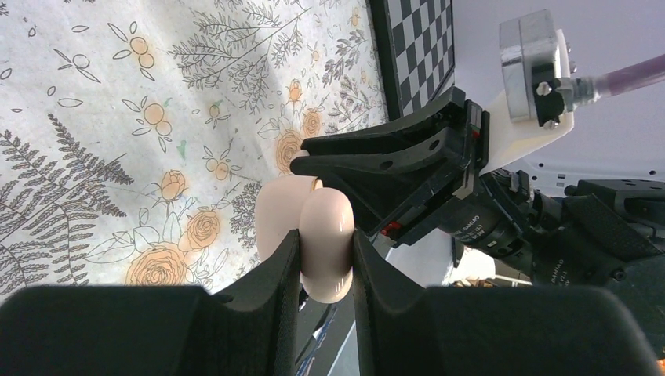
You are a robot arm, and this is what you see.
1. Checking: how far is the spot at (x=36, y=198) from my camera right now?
Roughly 153 mm.
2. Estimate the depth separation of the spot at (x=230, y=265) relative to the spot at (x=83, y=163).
Roughly 91 mm.
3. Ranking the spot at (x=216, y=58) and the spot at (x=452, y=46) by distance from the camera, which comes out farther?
The spot at (x=452, y=46).
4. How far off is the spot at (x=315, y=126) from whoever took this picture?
Roughly 332 mm.
